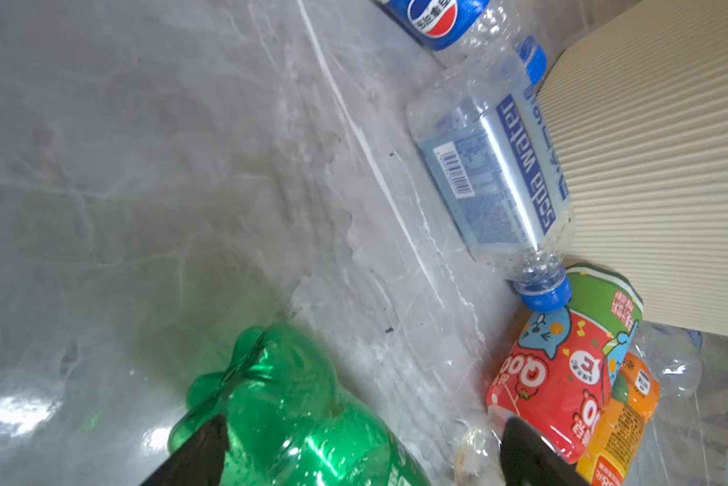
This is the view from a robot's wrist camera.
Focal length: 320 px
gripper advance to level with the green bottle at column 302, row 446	1.4 cm
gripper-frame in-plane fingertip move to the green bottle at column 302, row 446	Left by 2.0 cm, down by 2.1 cm
